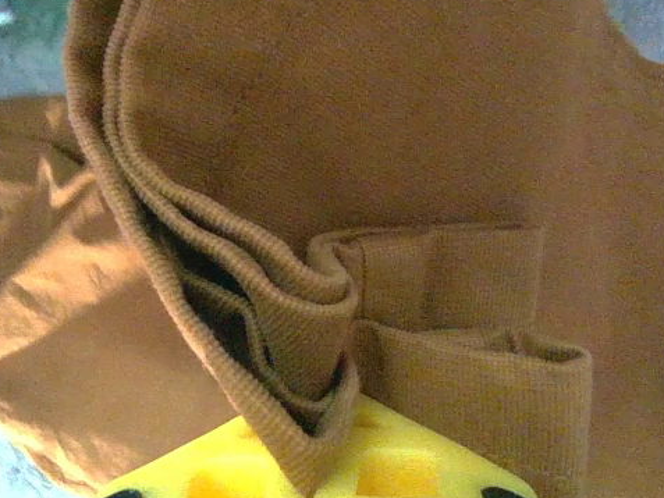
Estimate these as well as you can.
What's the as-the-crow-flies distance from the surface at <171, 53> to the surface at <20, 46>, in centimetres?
46.6
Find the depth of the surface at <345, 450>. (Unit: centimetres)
7.4
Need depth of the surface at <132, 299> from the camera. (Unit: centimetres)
34.6
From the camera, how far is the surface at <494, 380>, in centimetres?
9.1
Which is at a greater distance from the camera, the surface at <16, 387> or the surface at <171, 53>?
surface at <16, 387>
